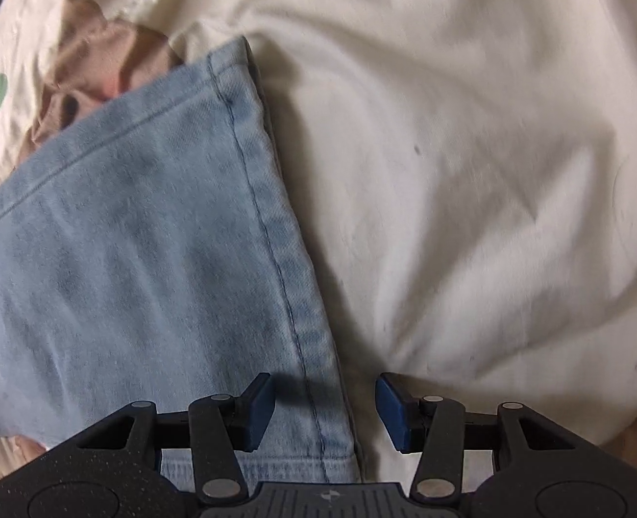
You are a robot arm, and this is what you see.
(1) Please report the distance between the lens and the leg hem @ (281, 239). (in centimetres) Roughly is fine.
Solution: ~15 centimetres
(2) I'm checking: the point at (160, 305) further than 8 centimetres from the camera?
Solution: Yes
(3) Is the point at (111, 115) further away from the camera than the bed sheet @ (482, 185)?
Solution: Yes
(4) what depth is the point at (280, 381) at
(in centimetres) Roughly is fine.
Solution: ~16 centimetres
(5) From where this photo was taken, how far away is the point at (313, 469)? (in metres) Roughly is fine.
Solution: ~0.16 metres
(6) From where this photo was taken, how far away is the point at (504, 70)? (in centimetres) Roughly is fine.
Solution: ~11 centimetres
